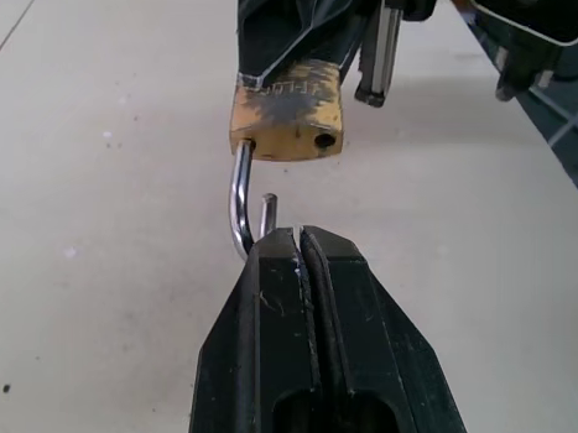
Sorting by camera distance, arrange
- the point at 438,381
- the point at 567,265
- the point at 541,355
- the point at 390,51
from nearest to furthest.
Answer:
the point at 438,381 < the point at 390,51 < the point at 541,355 < the point at 567,265

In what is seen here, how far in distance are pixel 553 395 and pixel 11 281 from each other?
0.784ft

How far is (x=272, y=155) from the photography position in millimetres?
105

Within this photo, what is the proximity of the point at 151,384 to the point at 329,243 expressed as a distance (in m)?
0.14

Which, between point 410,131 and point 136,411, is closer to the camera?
point 136,411

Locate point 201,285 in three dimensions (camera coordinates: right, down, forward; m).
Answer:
(-0.041, 0.032, 0.226)

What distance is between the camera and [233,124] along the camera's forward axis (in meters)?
0.10

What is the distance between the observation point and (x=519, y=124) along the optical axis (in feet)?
1.12

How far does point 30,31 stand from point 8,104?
0.331ft

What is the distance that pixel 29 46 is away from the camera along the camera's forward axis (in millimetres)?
356

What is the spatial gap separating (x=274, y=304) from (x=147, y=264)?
174 millimetres

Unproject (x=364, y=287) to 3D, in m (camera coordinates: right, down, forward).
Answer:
(0.011, 0.010, 0.072)

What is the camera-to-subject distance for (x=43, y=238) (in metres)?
0.23

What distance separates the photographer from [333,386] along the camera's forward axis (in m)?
0.06

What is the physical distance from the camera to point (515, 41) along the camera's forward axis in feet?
0.56

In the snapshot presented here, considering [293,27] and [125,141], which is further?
[125,141]

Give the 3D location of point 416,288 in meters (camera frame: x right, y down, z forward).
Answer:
(0.059, 0.034, 0.236)

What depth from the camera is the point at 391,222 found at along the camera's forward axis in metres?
0.26

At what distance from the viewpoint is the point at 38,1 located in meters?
0.41

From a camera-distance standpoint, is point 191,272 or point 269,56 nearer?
point 269,56

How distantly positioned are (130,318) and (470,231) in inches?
6.98

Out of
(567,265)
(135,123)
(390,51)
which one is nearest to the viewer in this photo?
(390,51)

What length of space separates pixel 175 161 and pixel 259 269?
218 mm
